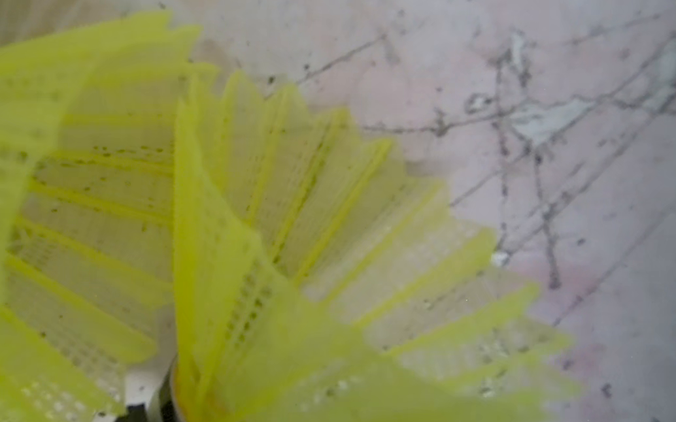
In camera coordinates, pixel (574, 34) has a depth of 0.101 meters.
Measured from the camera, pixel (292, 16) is 0.087 meters away.
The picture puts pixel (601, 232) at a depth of 0.117 meters.
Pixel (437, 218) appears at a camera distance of 0.107 meters.
